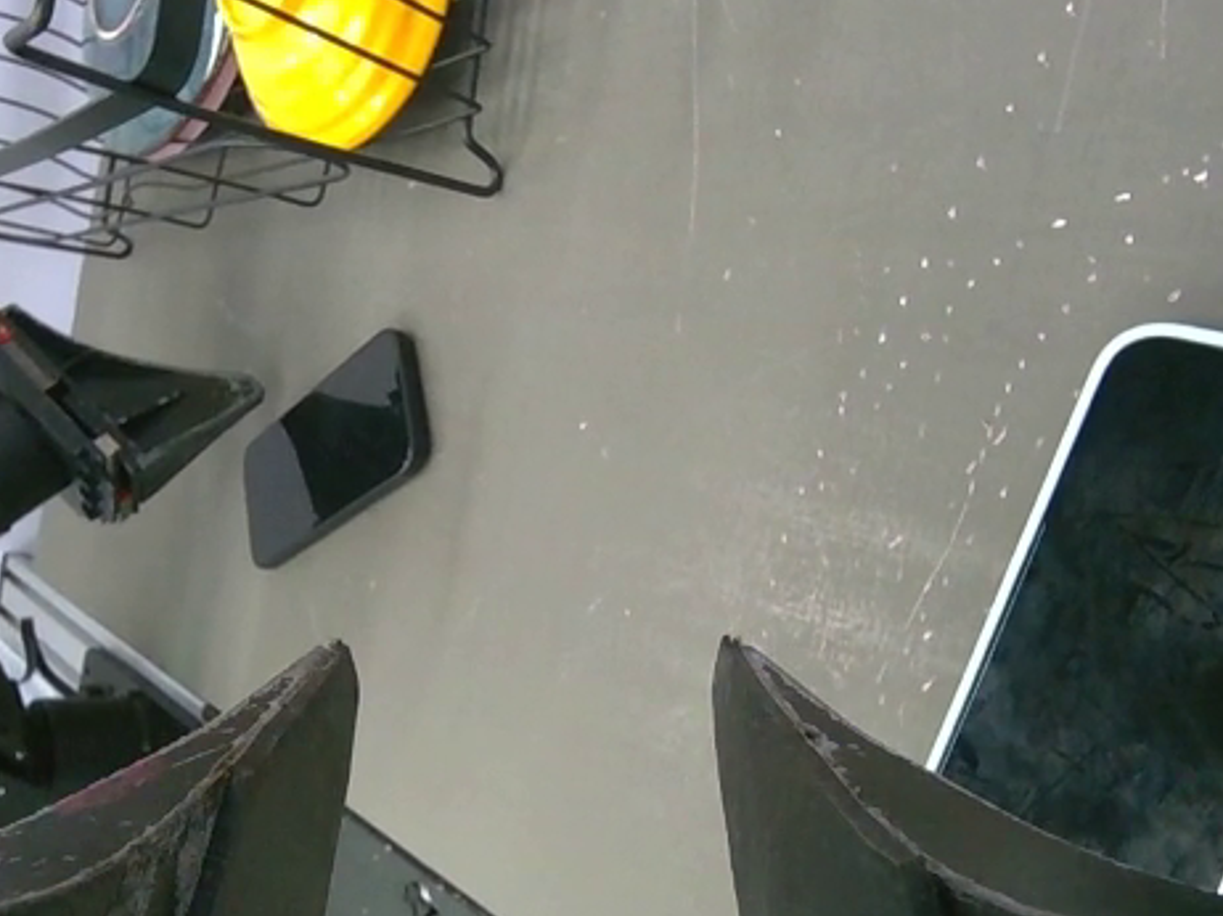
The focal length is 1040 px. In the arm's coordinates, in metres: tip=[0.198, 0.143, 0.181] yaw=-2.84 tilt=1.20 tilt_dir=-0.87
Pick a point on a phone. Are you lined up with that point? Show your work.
Phone: pixel (1192, 618)
Going straight down, the gripper lands at: (990, 676)
Gap right in the image: about 0.048 m
Gap up in the image: about 0.013 m
Image right, in the arm's axes = (cos(yaw), sin(yaw)) = (cos(-2.84), sin(-2.84)) = (-0.955, -0.297)
Image up, in the arm's axes = (-sin(yaw), cos(yaw)) = (0.297, -0.955)
Move = gap right * image right + gap up * image up = 0.048 * (-0.955, -0.297) + 0.013 * (0.297, -0.955) = (-0.042, -0.027) m
Goal = tip + move = (0.198, 0.143) + (-0.042, -0.027) = (0.156, 0.116) m
Distance to move = sqrt((-0.042)^2 + (-0.027)^2) = 0.050 m
Lined up (within 0.02 m)? 0.050 >= 0.02, so no
